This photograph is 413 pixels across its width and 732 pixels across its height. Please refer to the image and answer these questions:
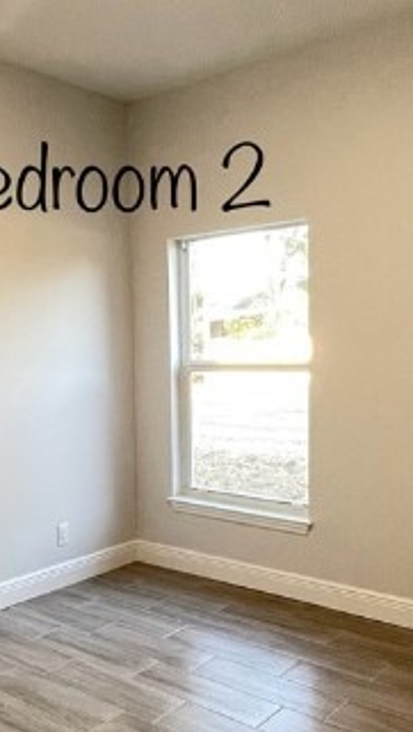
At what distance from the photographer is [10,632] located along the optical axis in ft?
10.2

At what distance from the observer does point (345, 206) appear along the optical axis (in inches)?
135

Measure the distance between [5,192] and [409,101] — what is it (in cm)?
194

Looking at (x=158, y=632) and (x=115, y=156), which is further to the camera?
(x=115, y=156)

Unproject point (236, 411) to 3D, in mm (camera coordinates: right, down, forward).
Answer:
(147, 272, 3965)

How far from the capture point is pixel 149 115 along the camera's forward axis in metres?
4.08

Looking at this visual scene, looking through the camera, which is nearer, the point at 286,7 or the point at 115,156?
the point at 286,7

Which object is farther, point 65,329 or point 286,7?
point 65,329

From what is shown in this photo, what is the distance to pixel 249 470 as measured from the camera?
3.92 metres

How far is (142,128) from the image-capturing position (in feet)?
13.5

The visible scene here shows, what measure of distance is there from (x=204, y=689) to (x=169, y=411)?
1804mm

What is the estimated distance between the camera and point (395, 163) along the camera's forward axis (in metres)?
3.28

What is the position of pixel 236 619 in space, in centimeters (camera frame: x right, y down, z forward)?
(13, 124, 334)

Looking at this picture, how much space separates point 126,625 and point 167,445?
1.20 m

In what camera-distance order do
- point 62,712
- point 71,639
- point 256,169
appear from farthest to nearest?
point 256,169, point 71,639, point 62,712

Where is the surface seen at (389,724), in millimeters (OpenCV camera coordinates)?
(625, 1262, 2445)

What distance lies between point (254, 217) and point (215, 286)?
1.63 ft

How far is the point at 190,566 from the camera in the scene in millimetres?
4022

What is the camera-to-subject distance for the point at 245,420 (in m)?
3.93

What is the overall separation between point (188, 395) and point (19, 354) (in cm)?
109

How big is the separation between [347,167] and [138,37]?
45.6 inches

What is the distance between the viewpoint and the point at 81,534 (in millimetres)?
3894

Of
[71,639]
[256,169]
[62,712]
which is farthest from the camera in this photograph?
[256,169]
